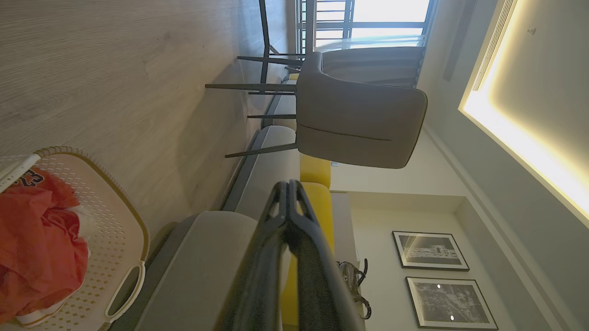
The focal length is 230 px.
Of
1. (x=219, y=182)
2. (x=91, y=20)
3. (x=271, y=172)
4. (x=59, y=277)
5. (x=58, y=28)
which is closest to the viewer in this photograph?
(x=59, y=277)

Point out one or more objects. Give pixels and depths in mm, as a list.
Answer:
- grey chair (359, 120): 960 mm
- laundry basket (115, 239): 454 mm

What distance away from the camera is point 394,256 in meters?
2.229

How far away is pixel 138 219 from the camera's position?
44.8cm

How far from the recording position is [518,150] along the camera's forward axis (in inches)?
73.58

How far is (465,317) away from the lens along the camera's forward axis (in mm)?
1690

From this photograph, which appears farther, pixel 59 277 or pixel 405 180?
pixel 405 180

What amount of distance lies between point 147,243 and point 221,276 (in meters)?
0.211

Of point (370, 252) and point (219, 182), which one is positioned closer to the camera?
point (219, 182)

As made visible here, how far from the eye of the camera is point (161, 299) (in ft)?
1.701

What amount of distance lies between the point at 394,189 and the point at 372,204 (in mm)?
308

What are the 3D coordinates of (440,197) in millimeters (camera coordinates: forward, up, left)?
(2528, -477, -1686)

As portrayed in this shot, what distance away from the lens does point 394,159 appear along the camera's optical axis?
1024mm

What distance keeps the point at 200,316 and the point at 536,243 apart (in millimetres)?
2579

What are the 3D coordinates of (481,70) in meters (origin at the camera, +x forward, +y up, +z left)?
(2.397, 0.950, -2.084)

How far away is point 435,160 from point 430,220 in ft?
3.035

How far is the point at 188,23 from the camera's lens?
849 mm

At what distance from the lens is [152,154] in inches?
27.08
